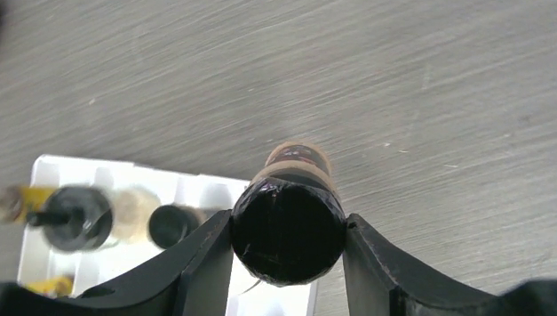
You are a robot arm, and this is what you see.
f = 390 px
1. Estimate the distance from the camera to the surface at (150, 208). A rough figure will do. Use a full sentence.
Looking through the camera, the surface at (150, 208) is about 43 cm away.
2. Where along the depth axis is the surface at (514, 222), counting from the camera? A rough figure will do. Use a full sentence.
The distance from the camera to the surface at (514, 222) is 35 cm.
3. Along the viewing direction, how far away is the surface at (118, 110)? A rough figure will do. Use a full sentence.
The depth of the surface at (118, 110) is 49 cm.
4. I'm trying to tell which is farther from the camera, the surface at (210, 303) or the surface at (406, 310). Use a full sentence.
For the surface at (210, 303) versus the surface at (406, 310), the deeper object is the surface at (210, 303).
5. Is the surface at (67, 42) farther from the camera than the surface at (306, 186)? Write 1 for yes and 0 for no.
1
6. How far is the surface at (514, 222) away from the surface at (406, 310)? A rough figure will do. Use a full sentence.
The estimated distance from the surface at (406, 310) to the surface at (514, 222) is 36 cm.
